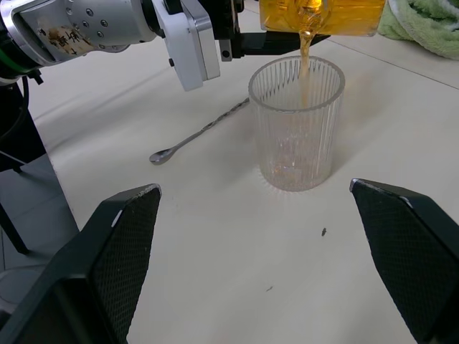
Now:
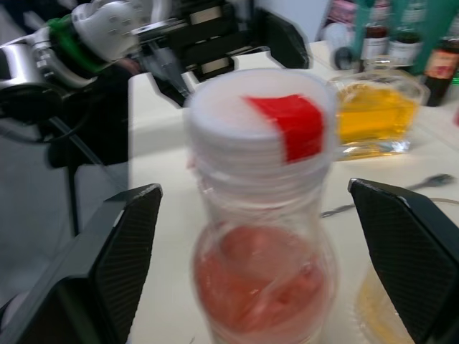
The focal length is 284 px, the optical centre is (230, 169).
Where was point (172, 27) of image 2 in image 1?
out of view
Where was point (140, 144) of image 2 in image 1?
[43, 114]
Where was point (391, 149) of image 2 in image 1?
hidden
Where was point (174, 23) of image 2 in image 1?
out of view
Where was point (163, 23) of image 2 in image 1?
out of view
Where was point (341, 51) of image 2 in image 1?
out of view
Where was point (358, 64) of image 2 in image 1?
out of view
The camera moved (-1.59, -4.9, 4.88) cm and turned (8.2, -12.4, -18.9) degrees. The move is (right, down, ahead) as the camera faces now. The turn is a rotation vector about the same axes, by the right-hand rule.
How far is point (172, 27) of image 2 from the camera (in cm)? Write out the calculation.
In image 1: out of view, so can't triangulate
Depth by eye ≈ 19.0 cm
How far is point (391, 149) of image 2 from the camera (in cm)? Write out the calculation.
In image 1: hidden, so can't triangulate
Depth by eye ≈ 34.7 cm
